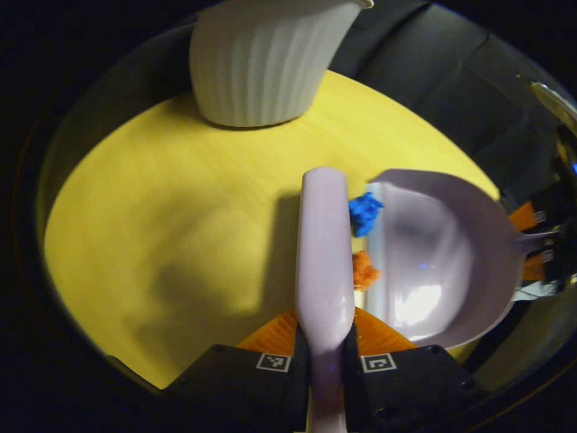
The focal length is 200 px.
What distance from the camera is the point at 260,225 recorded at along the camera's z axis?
16.2 cm

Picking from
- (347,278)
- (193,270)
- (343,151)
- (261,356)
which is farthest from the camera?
(343,151)

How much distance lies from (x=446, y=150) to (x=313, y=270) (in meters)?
0.356

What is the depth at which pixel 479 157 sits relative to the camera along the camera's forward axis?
18.22 inches

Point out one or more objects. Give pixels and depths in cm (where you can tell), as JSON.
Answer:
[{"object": "dustpan", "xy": [443, 259]}, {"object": "bin", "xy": [262, 59]}, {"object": "yellow round table", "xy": [179, 228], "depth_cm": 16.0}, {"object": "pale lilac broom", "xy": [324, 252], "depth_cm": 11.4}]

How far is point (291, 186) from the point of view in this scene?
0.583 ft

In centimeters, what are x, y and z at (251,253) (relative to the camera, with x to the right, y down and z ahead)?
(-3.1, 3.4, 15.3)

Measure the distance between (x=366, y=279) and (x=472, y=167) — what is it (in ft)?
1.205

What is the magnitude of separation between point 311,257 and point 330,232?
0.89 inches

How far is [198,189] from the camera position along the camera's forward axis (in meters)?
0.173

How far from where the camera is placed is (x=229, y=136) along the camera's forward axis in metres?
0.197

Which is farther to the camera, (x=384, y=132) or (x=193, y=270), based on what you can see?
(x=384, y=132)

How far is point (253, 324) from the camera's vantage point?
130 mm

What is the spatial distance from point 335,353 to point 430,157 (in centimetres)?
31.1

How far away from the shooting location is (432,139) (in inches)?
9.92

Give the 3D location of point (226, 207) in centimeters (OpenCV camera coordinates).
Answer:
(-5.6, -0.9, 16.6)

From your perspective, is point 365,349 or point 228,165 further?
point 228,165

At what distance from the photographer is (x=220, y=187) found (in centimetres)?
17.3
